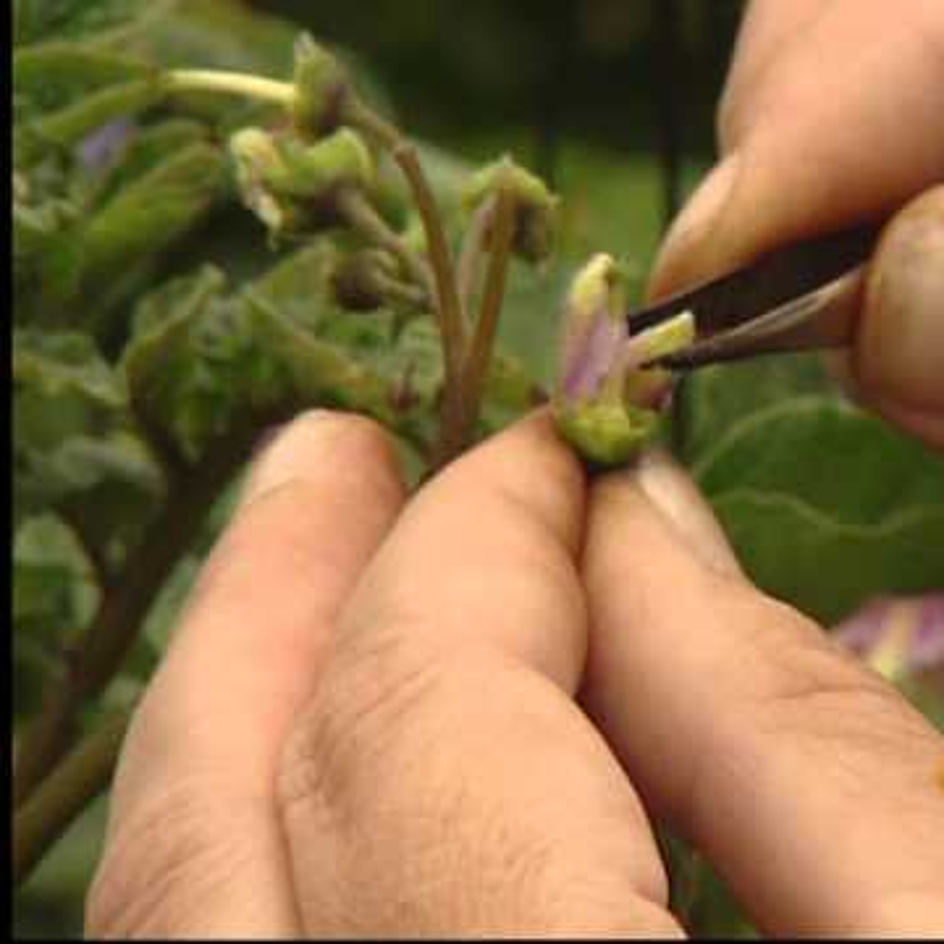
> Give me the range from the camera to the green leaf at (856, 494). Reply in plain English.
It's 38.7 centimeters away.
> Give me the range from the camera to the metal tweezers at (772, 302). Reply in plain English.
It's 35.4 centimeters away.
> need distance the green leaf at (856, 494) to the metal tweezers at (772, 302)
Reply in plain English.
Approximately 3.7 centimeters.
